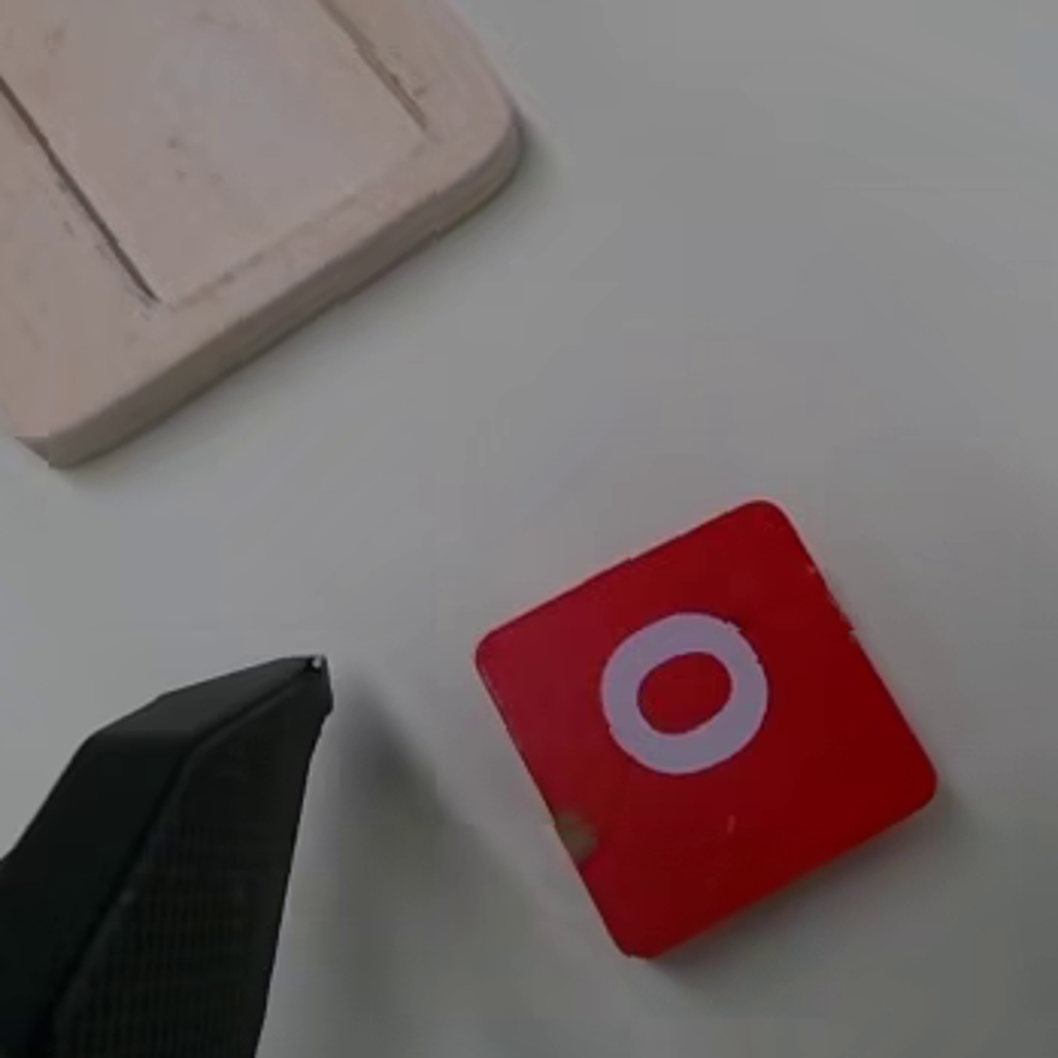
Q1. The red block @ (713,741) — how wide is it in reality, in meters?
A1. 0.029 m

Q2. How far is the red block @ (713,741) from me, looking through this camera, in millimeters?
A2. 99 mm

